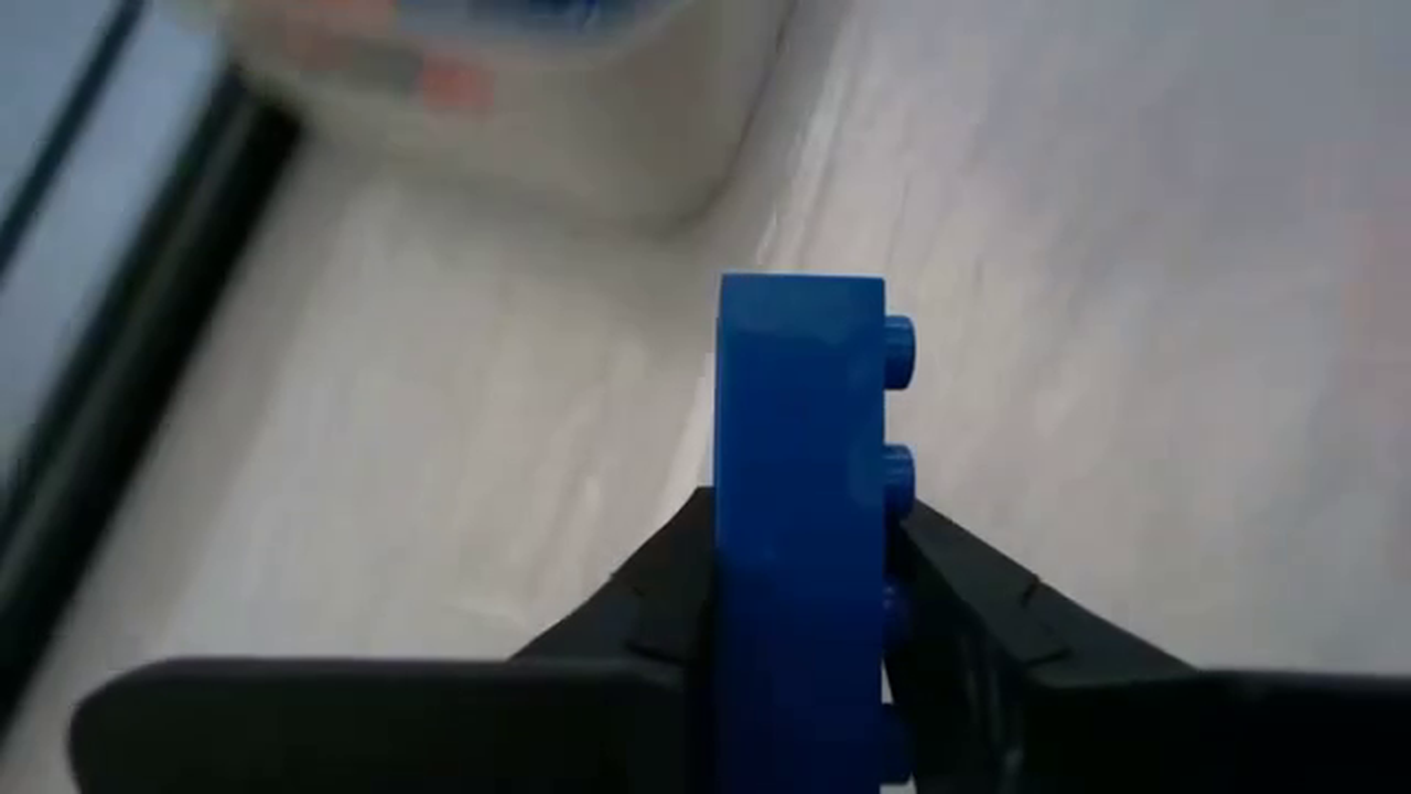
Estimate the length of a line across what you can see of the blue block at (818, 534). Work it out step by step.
Physical span ≈ 2.0 cm
Opposite edges: (716, 534), (884, 535)
Span in the image = sqrt((884 - 716)^2 + (535 - 534)^2) = 168 px
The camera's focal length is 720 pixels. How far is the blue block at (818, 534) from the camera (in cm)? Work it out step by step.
Distance from the camera = focal length * physical span / span in the image = 720 * 2.0 / 168 = 8.6 cm
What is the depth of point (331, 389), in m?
0.192
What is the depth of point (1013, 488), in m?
0.171
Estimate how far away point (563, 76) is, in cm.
12.1
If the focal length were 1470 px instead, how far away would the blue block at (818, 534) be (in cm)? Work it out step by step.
Distance from the camera = focal length * physical span / span in the image = 1470 * 2.0 / 168 = 17.5 cm
